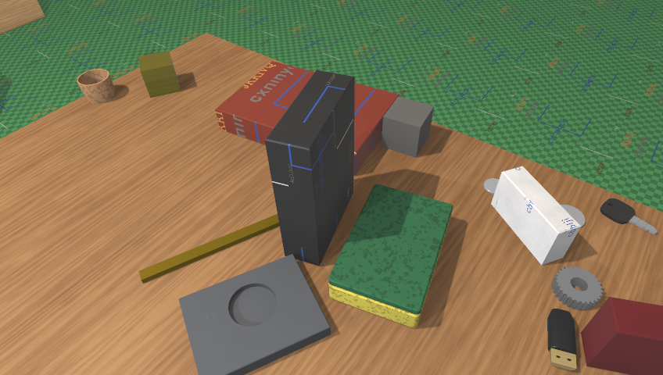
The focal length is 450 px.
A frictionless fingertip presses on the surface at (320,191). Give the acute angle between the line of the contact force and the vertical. about 90°
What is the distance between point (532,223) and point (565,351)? about 3.5 in
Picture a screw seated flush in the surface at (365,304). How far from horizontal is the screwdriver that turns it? about 0°
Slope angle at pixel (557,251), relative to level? about 90°
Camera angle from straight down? about 44°
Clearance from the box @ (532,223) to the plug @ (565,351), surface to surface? about 1.5 in
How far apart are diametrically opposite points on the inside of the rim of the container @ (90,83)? about 1.2 in
